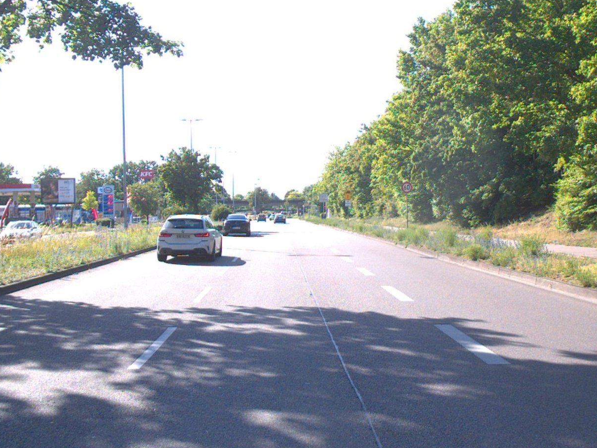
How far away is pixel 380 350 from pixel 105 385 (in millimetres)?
3128

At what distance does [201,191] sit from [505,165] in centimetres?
3585

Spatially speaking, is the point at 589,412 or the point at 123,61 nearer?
the point at 589,412

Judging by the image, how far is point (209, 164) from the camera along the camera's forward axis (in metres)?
71.6

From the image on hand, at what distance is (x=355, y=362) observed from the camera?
26.9 ft

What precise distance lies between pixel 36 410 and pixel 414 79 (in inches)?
1809

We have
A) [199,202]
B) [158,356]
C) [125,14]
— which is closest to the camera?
[158,356]

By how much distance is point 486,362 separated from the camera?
8175mm

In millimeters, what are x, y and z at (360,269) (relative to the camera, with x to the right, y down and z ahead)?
(1717, 1191, 21931)

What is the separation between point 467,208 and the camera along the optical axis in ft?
147

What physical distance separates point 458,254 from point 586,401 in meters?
19.6

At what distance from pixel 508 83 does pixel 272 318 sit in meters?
14.7

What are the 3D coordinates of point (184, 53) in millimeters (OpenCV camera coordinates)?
(-2686, -3823, 18807)

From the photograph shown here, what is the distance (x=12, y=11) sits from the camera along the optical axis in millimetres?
18169

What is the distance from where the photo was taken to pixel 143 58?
19.1 meters

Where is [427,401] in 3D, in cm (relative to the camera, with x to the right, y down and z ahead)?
(106, 139, 652)

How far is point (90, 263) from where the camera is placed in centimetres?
2269

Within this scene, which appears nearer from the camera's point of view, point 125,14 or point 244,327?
point 244,327

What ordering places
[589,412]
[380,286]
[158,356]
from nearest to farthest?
[589,412]
[158,356]
[380,286]

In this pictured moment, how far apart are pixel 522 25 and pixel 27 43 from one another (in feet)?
48.9

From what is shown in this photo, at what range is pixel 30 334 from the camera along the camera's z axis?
10400 millimetres

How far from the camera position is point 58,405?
655 centimetres
